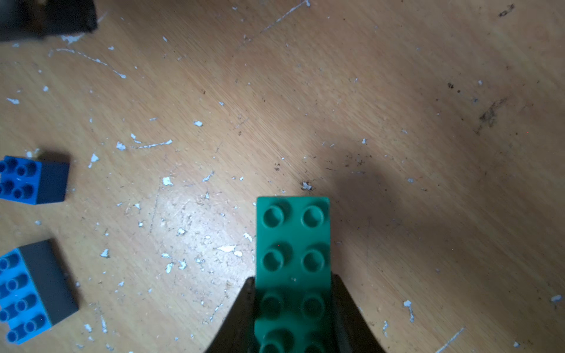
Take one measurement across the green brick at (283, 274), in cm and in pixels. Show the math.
Actual size ≈ 3.1 cm
Edge pixels: (256, 274), (331, 274)
Size in the image = 331 - 256 = 75 px
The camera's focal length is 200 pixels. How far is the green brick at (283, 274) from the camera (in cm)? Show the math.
Depth = focal length * actual size / size in the image = 200 * 3.1 / 75 = 8.3 cm
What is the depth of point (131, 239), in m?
0.168
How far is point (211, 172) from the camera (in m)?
0.164
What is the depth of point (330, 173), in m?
0.159
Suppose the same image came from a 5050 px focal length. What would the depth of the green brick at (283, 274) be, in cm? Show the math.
Depth = focal length * actual size / size in the image = 5050 * 3.1 / 75 = 208.7 cm
